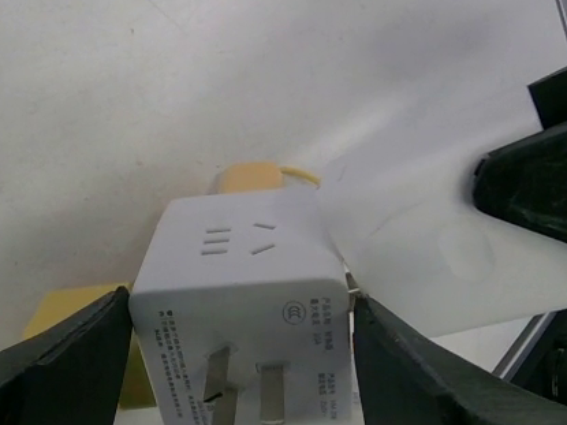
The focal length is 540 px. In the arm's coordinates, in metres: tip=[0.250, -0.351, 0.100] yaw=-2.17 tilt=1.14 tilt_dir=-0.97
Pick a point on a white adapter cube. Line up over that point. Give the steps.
White adapter cube: pixel (239, 304)
Going straight down, the gripper lands at: (241, 306)
Gap right in the picture ~ -0.007 m
Gap up in the picture ~ 0.001 m
Picture right, in the arm's axes = (cos(yaw), sin(yaw)) = (cos(-2.17), sin(-2.17)) = (-0.564, -0.826)
Picture up, in the arm's axes = (-sin(yaw), cos(yaw)) = (0.826, -0.564)
Move = gap right * picture right + gap up * picture up = -0.007 * (-0.564, -0.826) + 0.001 * (0.826, -0.564) = (0.005, 0.005) m
Target = tip + move = (0.250, -0.351) + (0.005, 0.005) = (0.255, -0.346) m
Distance to move = sqrt(0.005**2 + 0.005**2) = 0.007 m
Lined up already (within 0.02 m)? 0.007 < 0.02, so yes
